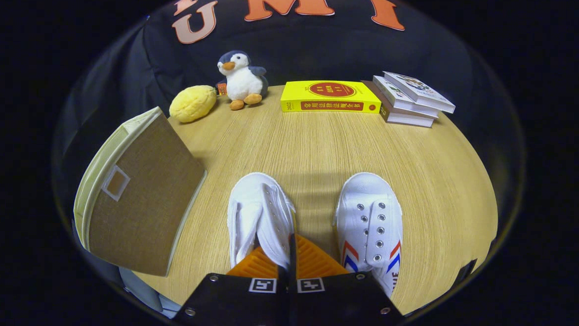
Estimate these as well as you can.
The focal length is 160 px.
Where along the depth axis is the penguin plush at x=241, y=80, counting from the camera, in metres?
Depth: 0.411 m.
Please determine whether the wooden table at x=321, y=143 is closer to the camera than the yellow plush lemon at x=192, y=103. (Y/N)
Y
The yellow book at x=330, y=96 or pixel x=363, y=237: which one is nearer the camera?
The nearer one is pixel x=363, y=237.
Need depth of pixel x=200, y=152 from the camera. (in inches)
About 13.4 in.
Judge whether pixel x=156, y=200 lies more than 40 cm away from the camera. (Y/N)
N
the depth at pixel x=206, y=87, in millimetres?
Its depth is about 449 mm.
